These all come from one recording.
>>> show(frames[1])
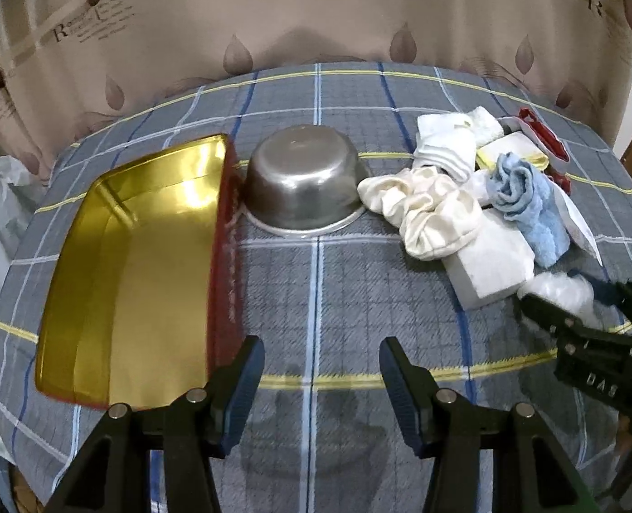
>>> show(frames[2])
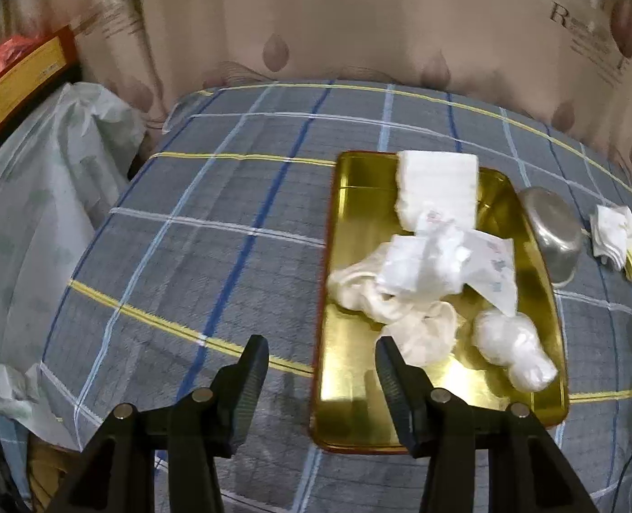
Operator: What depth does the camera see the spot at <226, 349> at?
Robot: 19.5 centimetres
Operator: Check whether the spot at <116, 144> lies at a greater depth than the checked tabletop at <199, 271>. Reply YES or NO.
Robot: YES
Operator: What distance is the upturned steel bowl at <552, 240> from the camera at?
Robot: 19.4 centimetres
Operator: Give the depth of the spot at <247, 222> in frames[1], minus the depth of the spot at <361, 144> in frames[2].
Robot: -8.5 centimetres
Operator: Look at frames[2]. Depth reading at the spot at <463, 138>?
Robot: 33.3 centimetres
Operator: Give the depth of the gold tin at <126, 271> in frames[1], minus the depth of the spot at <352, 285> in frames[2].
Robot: 3.0 centimetres
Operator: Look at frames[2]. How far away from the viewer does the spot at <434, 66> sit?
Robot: 35.4 centimetres
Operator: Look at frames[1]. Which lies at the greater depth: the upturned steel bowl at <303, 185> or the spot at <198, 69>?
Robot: The spot at <198, 69>
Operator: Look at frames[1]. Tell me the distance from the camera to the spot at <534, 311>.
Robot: 14.4 centimetres
